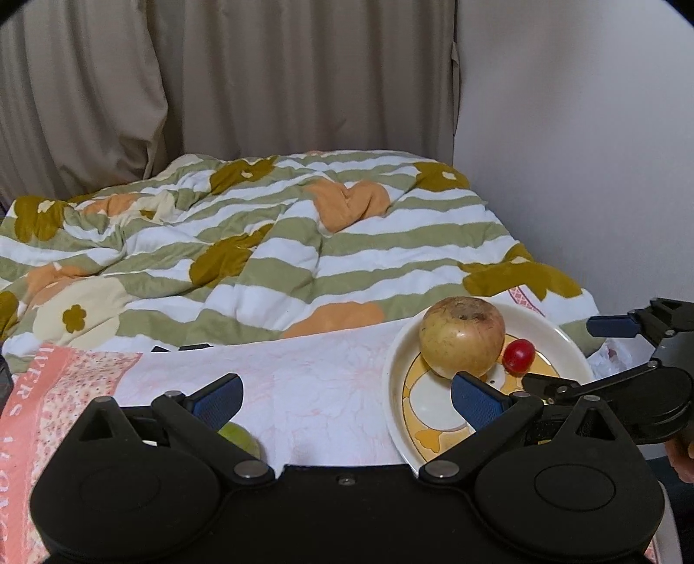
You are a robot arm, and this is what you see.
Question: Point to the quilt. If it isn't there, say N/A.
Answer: [269, 260]

